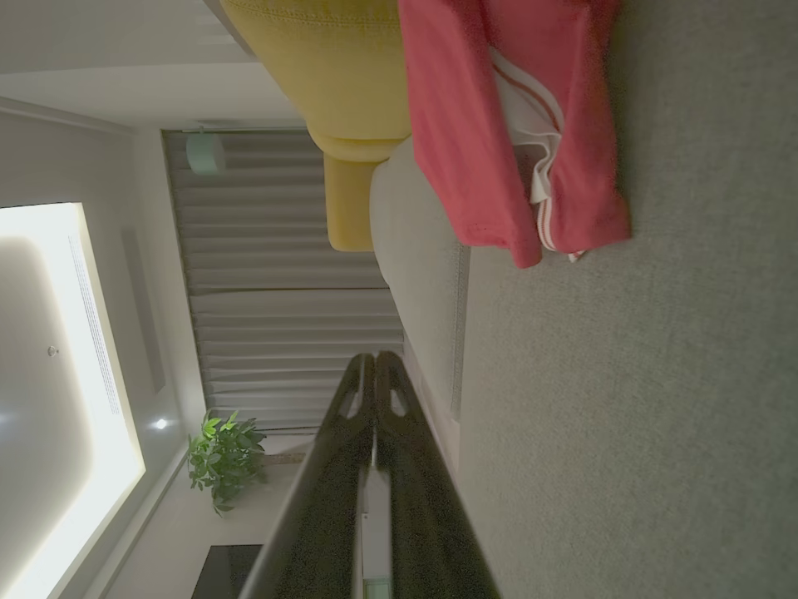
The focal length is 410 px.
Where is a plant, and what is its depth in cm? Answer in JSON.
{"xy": [224, 467], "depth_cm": 358.2}
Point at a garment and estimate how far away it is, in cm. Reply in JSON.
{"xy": [546, 34], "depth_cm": 17.0}
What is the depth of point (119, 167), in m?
3.25
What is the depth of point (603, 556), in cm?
19.4
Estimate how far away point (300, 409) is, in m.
4.42
